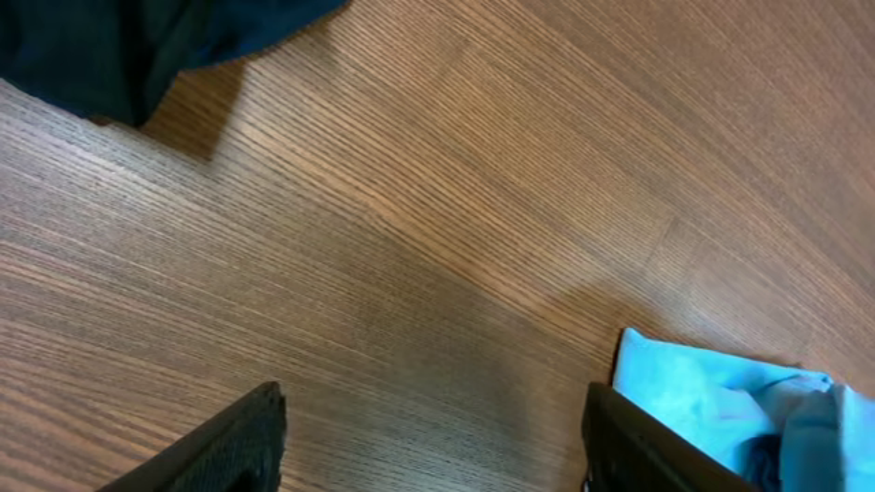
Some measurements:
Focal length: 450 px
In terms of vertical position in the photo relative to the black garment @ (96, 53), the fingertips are further down.
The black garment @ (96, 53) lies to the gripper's left.
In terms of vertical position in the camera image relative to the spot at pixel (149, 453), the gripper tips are further up.
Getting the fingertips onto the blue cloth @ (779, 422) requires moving 23.6 cm to the right, 17.0 cm down and 14.8 cm forward.
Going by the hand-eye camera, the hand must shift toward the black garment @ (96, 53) up.
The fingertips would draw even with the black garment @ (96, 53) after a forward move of 5.6 cm.
